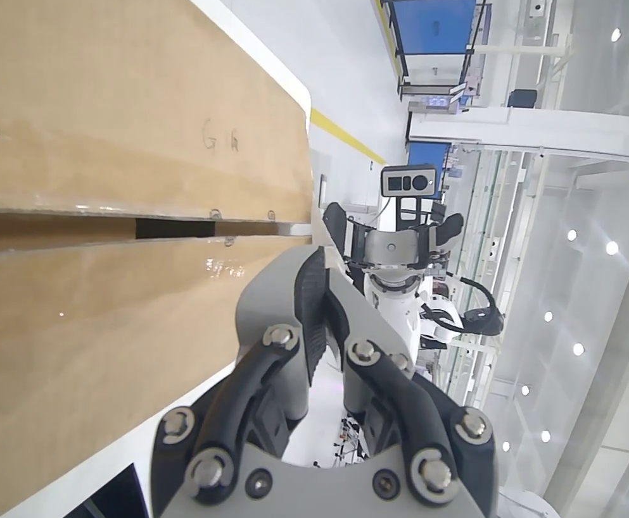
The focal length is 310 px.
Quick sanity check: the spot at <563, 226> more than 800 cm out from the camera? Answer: Nope.
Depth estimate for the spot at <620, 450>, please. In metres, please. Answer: Its depth is about 4.135 m.
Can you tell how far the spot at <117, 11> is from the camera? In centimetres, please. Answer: The camera is 12.2 cm from the spot at <117, 11>.
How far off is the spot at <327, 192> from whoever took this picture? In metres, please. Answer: Around 2.769 m.
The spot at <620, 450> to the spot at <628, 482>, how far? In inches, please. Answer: approx 20.7 in
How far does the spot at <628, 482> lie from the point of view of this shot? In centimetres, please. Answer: Close to 397.3 cm.
